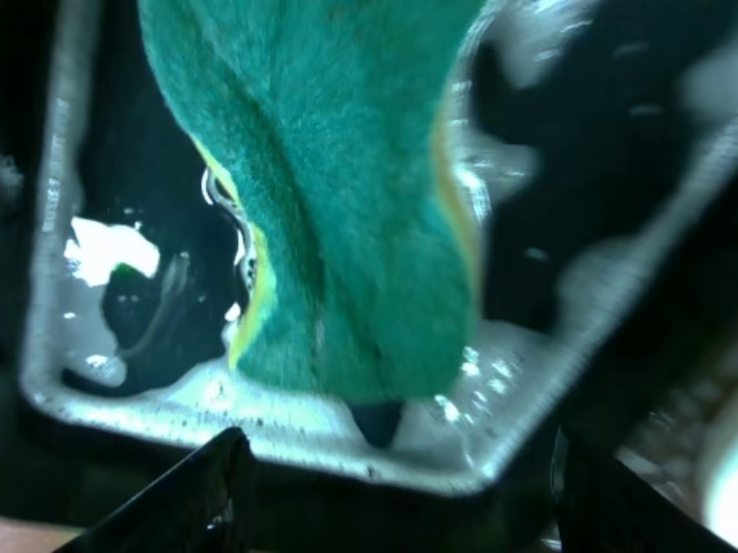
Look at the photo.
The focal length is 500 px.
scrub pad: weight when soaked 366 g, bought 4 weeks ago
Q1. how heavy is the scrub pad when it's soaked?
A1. 366 g

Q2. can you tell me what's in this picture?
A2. a green and yellow sponge-like pad rests in a wet, shiny black and silver tray or basin, with the dark tips of a gripper at the bottom edge.

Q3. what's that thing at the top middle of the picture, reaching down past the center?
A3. it looks like a green scrubbing pad or sponge with yellow along its sides.

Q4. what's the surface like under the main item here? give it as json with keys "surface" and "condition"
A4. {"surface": "shiny black and silver tray or basin", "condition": "wet-looking"}

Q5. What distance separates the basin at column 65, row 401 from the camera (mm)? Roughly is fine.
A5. The basin at column 65, row 401 is at a depth of 167 millimetres.

